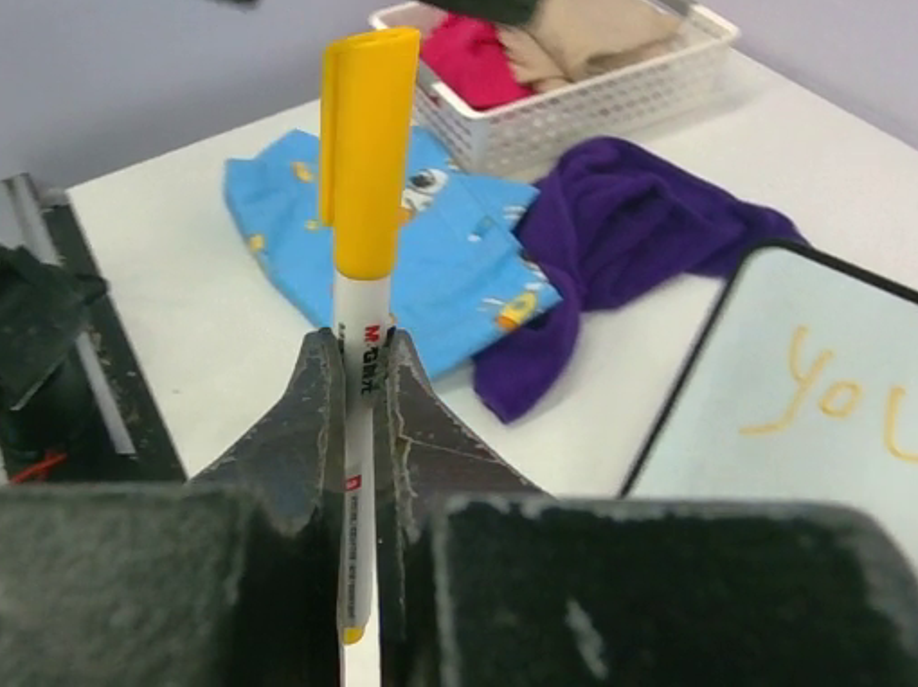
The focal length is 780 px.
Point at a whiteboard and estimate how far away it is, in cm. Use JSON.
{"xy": [866, 400], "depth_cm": 35.4}
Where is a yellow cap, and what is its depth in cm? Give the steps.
Location: (373, 58)
Edges: (349, 277), (374, 31)
Apparent size = √((374 - 349)² + (277 - 31)²) = 247 px
Physical size ≈ 4.0 cm
Depth = focal length × physical size / apparent size = 780 × 4.0 / 247 = 12.6 cm
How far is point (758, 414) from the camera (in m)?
0.38
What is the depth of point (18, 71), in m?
0.70
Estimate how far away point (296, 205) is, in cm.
66.9
